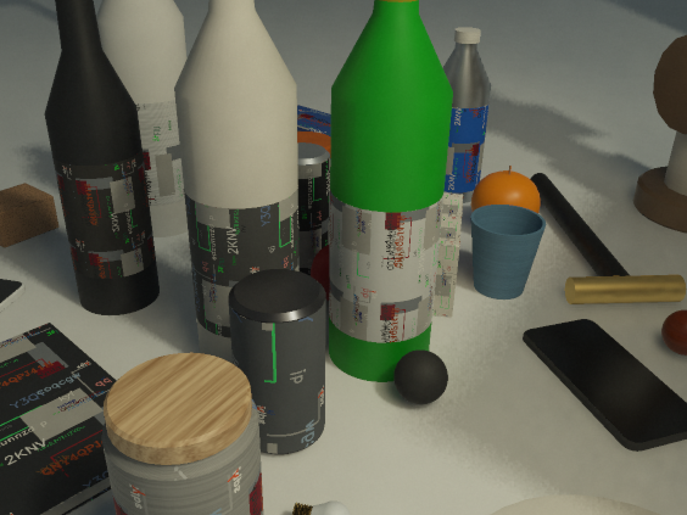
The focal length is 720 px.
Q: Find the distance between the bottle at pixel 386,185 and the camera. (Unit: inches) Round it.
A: 20 in
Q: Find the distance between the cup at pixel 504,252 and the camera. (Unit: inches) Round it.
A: 27 in
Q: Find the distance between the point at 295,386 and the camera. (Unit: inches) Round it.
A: 19 in
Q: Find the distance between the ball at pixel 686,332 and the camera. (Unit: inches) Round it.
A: 24 in
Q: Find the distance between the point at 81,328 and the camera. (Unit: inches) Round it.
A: 26 in
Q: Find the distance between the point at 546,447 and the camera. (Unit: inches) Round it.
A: 21 in
